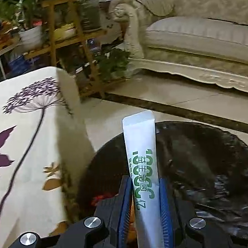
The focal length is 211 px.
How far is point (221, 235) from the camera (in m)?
0.07
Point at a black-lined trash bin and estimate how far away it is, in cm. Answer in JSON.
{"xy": [214, 170], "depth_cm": 36.8}
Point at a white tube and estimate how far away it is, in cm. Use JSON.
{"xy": [140, 156], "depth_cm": 12.7}
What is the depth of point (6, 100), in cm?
34.1
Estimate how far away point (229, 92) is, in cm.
151.0
